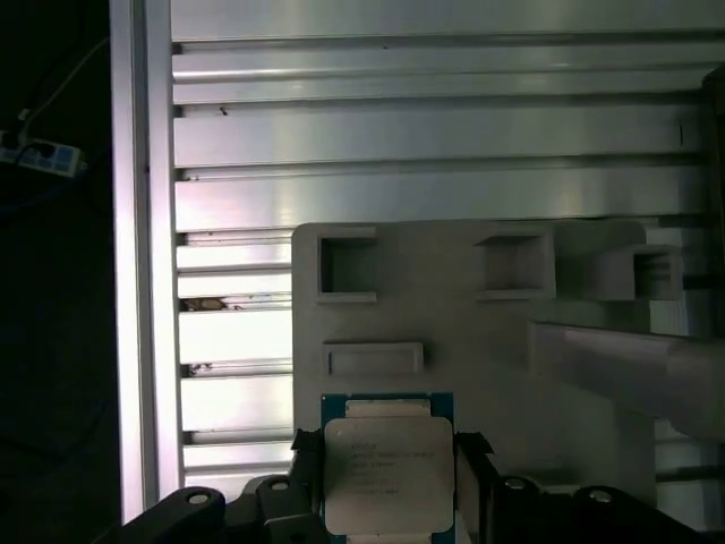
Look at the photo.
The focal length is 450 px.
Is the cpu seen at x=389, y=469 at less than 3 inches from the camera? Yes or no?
No
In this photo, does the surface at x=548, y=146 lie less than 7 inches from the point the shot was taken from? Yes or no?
No
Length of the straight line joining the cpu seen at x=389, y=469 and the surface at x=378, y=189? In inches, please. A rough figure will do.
7 inches
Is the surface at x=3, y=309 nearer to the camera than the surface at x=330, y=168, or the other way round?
The surface at x=330, y=168
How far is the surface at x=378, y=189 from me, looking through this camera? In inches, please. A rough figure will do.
11 inches
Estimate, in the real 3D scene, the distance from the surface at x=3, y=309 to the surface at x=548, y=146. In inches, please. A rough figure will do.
50 inches
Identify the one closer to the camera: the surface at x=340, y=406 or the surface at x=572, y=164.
The surface at x=340, y=406
